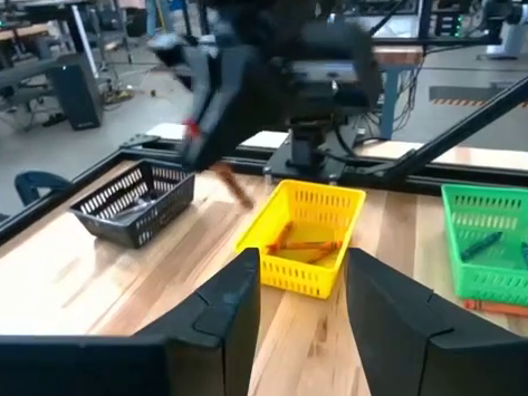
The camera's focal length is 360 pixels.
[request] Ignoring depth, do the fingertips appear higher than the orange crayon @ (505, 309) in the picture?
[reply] yes
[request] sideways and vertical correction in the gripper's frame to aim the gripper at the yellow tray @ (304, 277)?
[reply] 20 mm right, 140 mm down
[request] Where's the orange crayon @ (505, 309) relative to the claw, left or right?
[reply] right
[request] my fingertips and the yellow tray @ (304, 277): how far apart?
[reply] 265 mm
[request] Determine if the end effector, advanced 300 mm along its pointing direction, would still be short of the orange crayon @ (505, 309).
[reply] no
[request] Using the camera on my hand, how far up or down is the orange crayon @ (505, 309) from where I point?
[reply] 163 mm down
